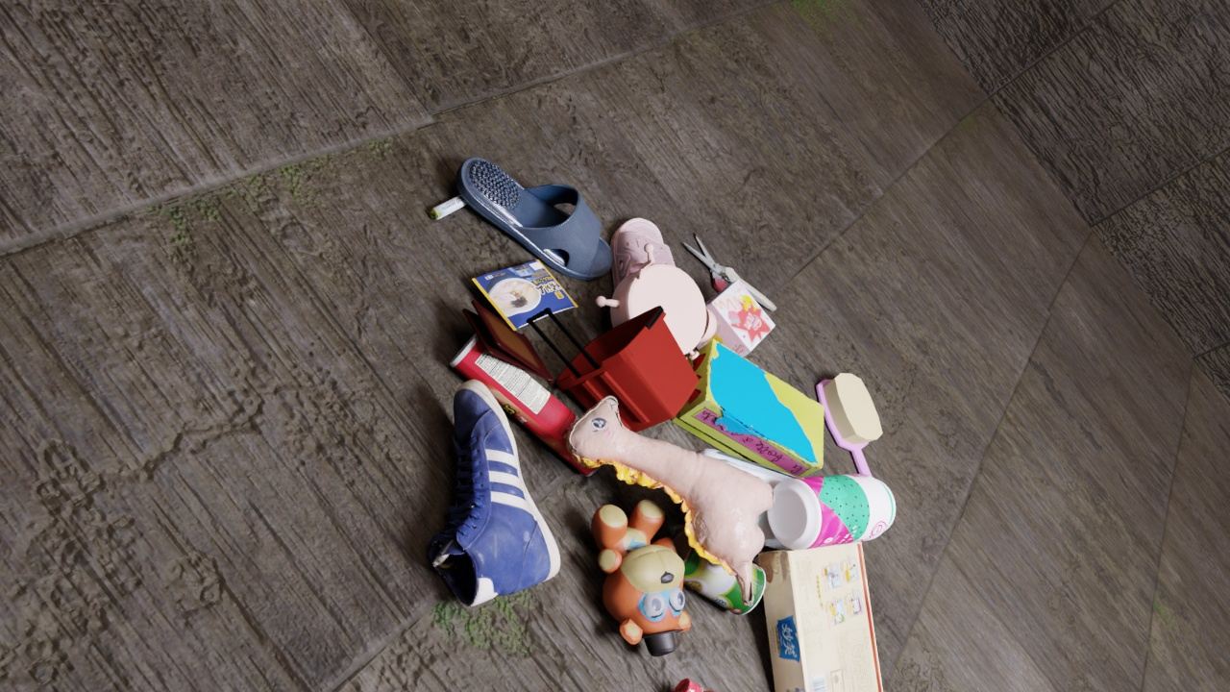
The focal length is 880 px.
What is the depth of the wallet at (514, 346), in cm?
106.3
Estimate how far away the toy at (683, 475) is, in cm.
102.4
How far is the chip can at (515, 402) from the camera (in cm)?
105.9
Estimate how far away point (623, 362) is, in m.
1.047
